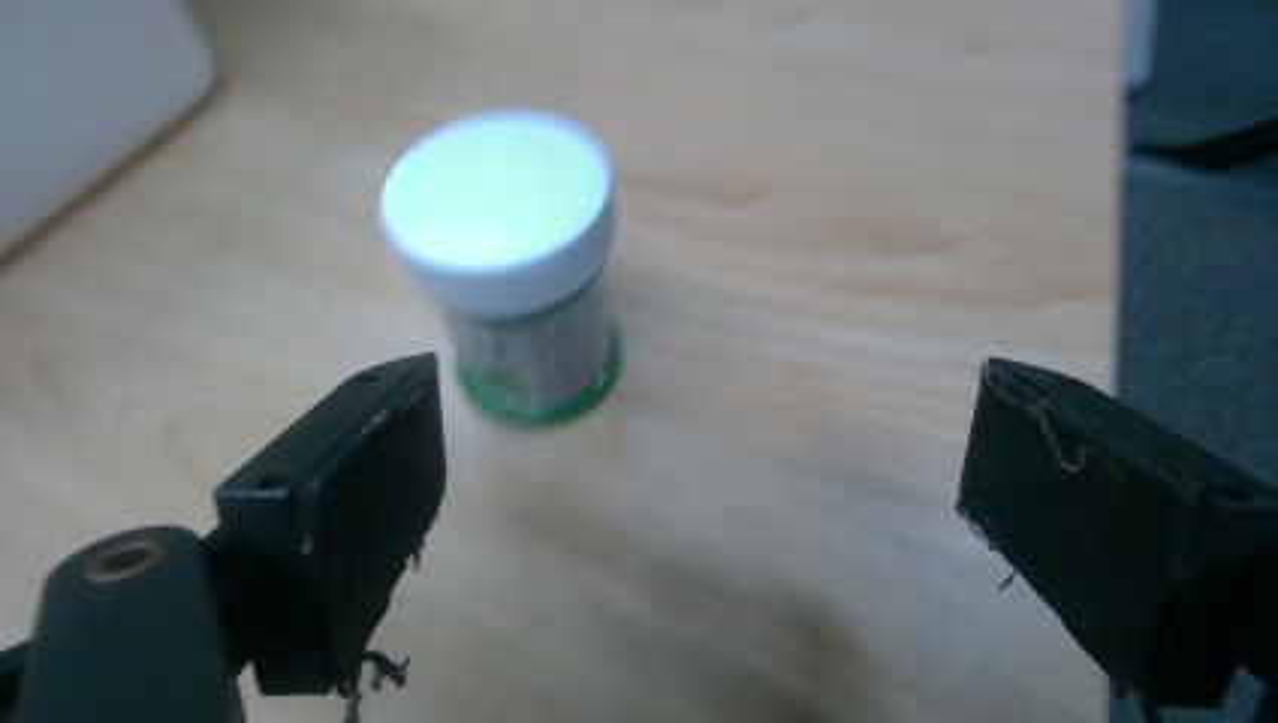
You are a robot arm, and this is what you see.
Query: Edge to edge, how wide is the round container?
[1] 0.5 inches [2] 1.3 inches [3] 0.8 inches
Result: [2]
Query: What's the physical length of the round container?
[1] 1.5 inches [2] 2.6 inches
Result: [2]
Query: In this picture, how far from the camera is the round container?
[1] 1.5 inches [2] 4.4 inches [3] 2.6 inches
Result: [2]
